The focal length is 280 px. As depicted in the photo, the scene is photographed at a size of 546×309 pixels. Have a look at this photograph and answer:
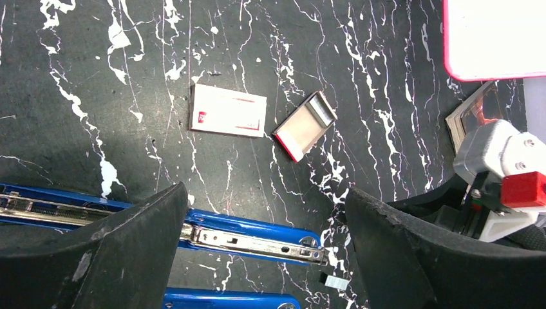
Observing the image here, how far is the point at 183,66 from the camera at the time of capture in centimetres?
23.9

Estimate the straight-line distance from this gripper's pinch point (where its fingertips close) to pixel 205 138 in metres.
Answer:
0.12

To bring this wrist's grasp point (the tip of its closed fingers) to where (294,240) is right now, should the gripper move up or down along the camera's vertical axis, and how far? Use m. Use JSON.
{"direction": "down", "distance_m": 0.069}

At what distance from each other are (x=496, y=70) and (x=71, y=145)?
444mm

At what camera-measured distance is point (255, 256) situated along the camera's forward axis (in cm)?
27.1

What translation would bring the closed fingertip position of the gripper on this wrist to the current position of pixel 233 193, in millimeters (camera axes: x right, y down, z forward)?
(-30, 17, 116)

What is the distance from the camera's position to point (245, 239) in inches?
9.62

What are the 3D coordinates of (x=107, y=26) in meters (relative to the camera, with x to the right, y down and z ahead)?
(-0.124, -0.100, 0.212)

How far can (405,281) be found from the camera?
8.4 cm

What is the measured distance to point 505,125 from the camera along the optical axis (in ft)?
0.58

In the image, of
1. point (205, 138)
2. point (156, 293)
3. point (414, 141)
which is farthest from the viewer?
point (414, 141)

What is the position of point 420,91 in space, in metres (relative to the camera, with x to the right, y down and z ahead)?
(0.216, -0.093, 0.391)

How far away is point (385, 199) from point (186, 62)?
292 mm

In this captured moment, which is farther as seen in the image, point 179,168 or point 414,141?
point 414,141

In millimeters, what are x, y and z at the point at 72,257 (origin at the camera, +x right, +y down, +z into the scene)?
(-46, 23, 64)

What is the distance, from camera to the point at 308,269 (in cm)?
31.2

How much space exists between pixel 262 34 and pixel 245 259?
0.729 feet

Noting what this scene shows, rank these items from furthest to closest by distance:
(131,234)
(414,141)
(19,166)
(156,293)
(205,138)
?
1. (414,141)
2. (205,138)
3. (19,166)
4. (156,293)
5. (131,234)

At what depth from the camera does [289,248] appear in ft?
0.87

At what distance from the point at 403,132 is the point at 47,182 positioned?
0.39m

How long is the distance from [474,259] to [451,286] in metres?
0.01

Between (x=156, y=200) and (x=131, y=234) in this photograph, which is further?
(x=156, y=200)

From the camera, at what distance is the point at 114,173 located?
218 millimetres

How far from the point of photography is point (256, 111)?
0.856 ft

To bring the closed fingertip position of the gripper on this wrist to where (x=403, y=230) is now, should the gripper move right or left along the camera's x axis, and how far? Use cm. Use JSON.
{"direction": "right", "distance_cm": 4.5}

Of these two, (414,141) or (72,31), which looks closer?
(72,31)

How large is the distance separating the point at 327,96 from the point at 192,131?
0.516 feet
